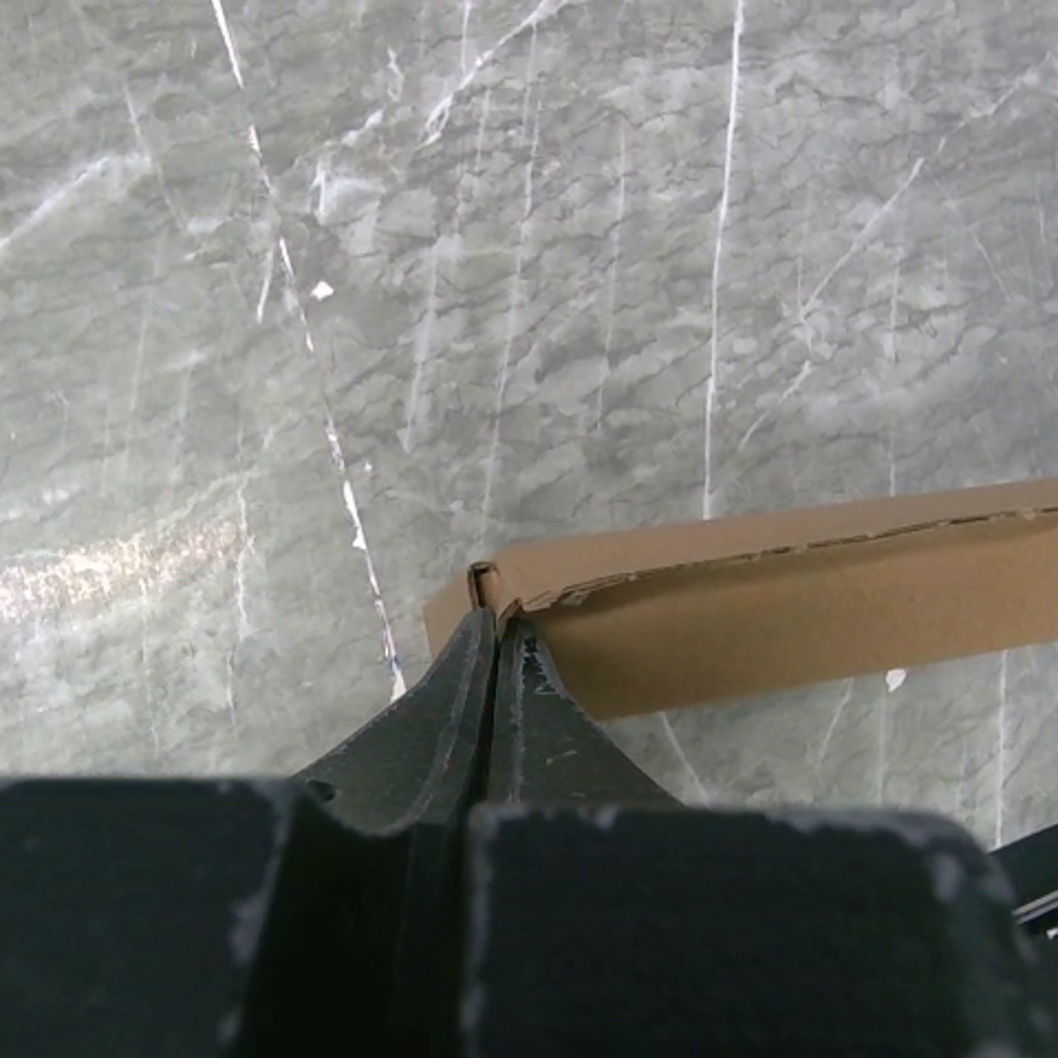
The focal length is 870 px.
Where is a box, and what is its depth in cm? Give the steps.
Location: (706, 611)
Opposite edges: (832, 507), (852, 673)
Apparent size = √((852 - 832)² + (673 - 507)²) = 167 px
True size ≈ 3.4 cm
Distance = focal length · true size / apparent size = 870 · 3.4 / 167 = 17.7 cm
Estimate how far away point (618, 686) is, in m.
0.16
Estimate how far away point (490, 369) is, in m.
0.30
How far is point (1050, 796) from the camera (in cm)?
32.4
